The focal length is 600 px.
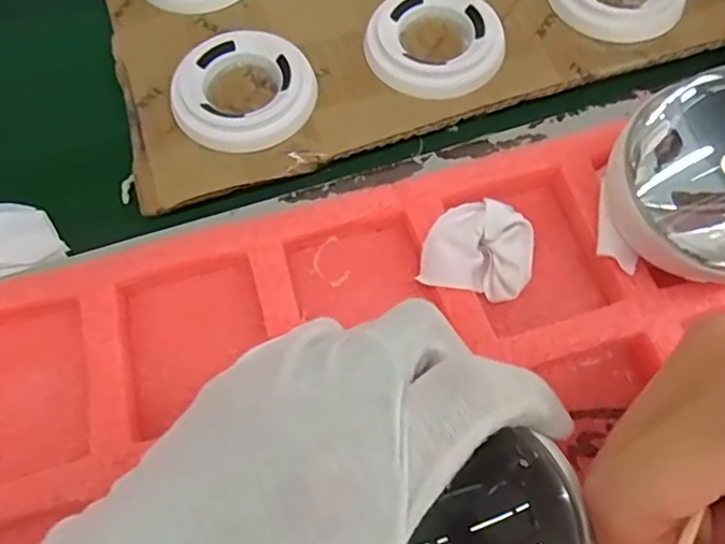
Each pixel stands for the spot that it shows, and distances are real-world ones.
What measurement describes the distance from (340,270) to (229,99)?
0.386ft

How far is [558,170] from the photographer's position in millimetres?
263

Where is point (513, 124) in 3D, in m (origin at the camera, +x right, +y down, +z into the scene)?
(0.078, -0.076, 0.310)

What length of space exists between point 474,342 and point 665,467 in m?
0.094

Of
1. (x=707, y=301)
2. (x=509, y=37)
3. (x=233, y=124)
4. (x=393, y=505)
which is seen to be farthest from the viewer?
(x=509, y=37)

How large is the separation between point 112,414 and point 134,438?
13 mm

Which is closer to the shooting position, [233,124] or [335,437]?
[335,437]

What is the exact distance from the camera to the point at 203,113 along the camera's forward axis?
0.290 meters

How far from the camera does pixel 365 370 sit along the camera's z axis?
6.18 inches

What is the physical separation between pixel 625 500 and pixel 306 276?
0.492 feet

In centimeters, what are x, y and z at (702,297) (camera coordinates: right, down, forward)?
(13.4, 1.0, 23.6)

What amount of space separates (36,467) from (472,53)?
26.5cm

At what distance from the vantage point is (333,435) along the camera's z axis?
0.472ft

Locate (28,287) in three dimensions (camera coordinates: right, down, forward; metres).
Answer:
(-0.136, 0.006, 0.245)

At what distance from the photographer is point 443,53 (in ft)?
1.038

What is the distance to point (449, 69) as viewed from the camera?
0.982 ft

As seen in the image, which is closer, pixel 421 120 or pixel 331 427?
pixel 331 427

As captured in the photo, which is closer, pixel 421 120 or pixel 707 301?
pixel 707 301

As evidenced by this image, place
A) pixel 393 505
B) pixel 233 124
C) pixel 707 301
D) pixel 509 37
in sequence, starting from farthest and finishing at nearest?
pixel 509 37 > pixel 233 124 > pixel 707 301 > pixel 393 505

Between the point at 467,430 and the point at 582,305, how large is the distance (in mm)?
123

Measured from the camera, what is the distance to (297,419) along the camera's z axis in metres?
0.145

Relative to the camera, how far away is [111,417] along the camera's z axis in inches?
8.63

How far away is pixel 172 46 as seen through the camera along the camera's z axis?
32.3cm
